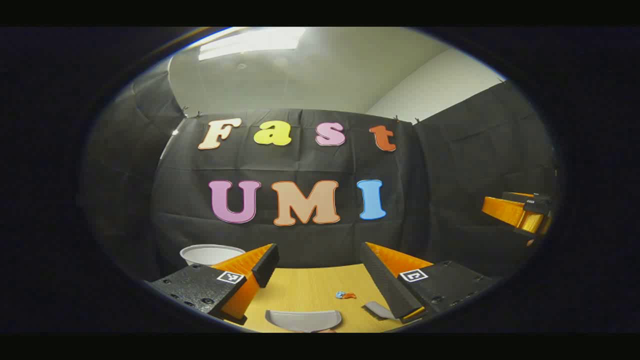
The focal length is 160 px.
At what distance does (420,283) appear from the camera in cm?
5.1

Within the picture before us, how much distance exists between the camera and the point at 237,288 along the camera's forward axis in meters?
0.06

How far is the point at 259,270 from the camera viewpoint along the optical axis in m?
0.09

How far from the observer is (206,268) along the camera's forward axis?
63 mm

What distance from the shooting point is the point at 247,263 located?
0.09 m

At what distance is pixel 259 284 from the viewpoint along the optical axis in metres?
0.08

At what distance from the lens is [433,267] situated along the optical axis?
6.1 centimetres
